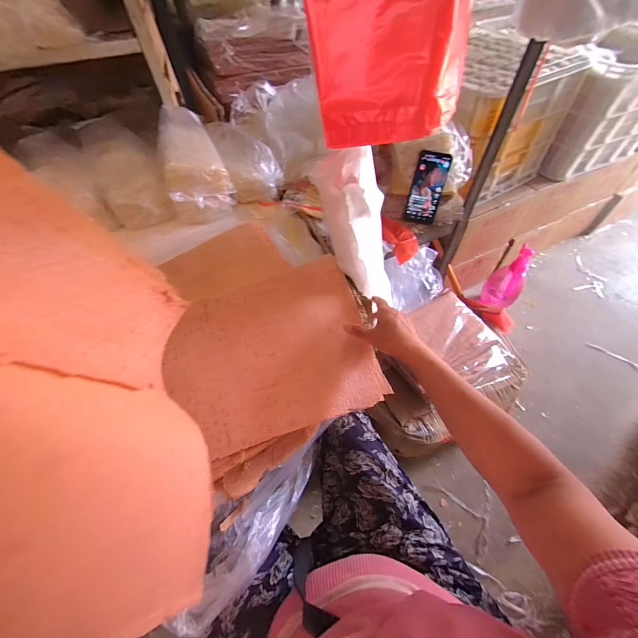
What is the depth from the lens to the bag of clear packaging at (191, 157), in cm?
74.4
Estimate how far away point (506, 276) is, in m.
1.065
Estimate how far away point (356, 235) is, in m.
0.474
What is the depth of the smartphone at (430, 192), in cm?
70.7
